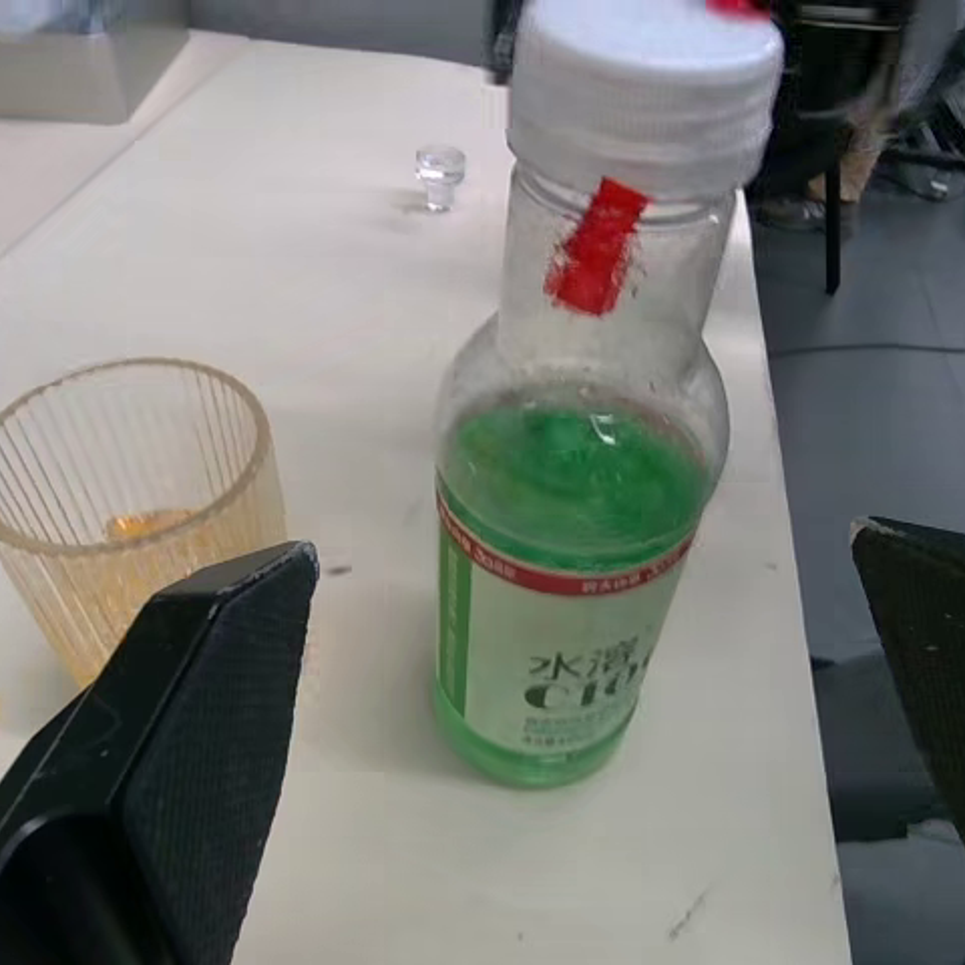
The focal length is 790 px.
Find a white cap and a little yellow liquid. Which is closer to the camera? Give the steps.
White cap: pixel (648, 95), depth ≈ 10.4 cm
Little yellow liquid: pixel (563, 487), depth ≈ 15.3 cm
Comparison: 10.4 < 15.3
Closer: white cap
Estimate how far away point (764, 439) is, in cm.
34.1
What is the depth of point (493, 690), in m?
0.197
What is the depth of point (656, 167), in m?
0.110
